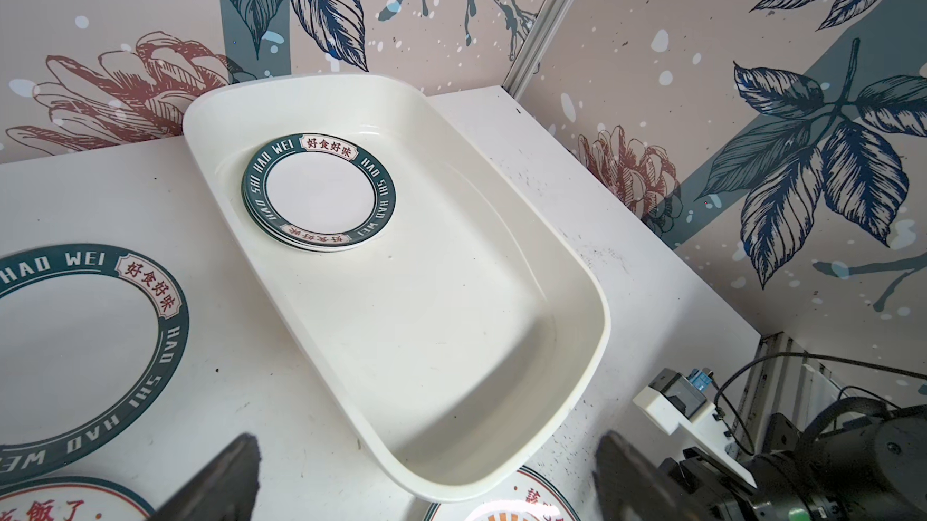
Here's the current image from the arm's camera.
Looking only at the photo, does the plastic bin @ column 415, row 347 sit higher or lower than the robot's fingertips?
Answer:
higher
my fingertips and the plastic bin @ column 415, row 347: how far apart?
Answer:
30.6 centimetres
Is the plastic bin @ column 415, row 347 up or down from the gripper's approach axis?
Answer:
down
